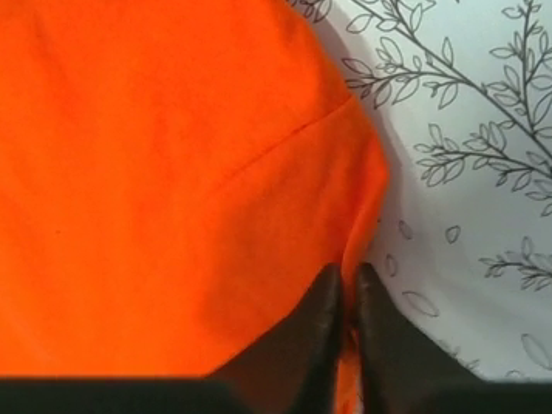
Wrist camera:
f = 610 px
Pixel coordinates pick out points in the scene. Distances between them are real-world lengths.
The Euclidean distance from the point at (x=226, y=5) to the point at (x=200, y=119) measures 0.031 meters.
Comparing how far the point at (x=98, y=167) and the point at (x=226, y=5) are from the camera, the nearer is the point at (x=226, y=5).
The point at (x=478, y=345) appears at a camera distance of 0.154 meters.
